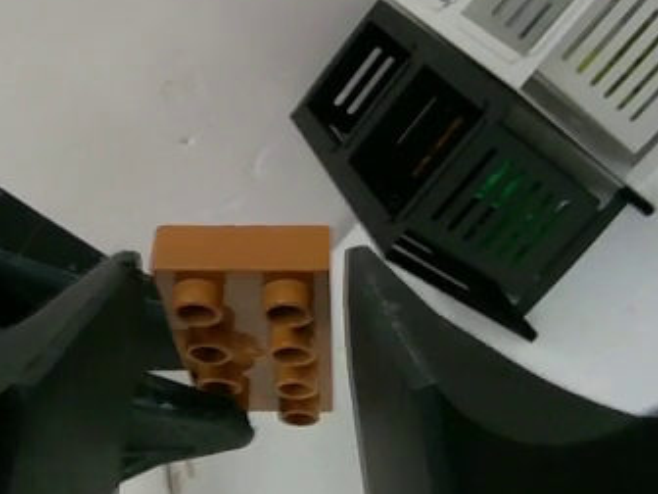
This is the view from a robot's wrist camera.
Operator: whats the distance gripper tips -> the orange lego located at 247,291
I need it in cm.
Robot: 1.1 cm
